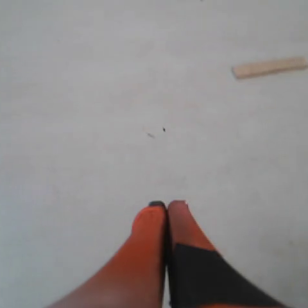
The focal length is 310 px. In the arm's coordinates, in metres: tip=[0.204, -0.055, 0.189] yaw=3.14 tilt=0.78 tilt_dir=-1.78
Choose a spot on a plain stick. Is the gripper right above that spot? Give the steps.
Plain stick: pixel (270, 67)
Going straight down, the gripper lands at: (125, 253)
Gap right in the picture: about 0.185 m
Gap up in the picture: about 0.239 m
Picture right, in the arm's axes = (cos(yaw), sin(yaw)) = (cos(3.14), sin(3.14)) = (-1.000, 0.002)
Picture up, in the arm's axes = (-sin(yaw), cos(yaw)) = (-0.002, -1.000)
Move = gap right * picture right + gap up * picture up = 0.185 * (-1.000, 0.002) + 0.239 * (-0.002, -1.000) = (-0.185, -0.239) m
New position = tip + move = (0.204, -0.055) + (-0.185, -0.239) = (0.019, -0.294) m
Distance to move = sqrt((-0.185)^2 + (-0.239)^2) = 0.302 m
Lined up (within 0.02 m)? 0.302 >= 0.02, so no
